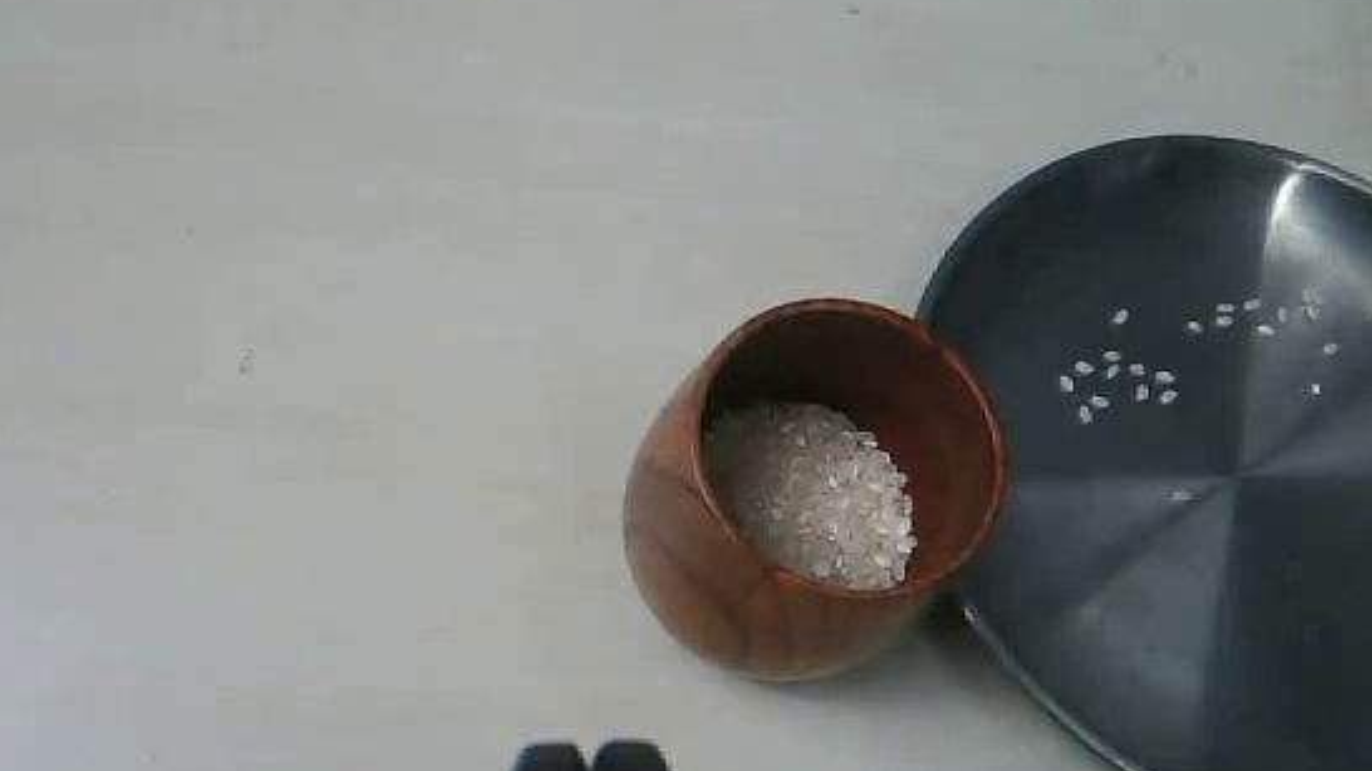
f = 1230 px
[request] Give your best guess for how wide the bowl seen at (775,626) is.
[reply] Roughly 8.7 cm
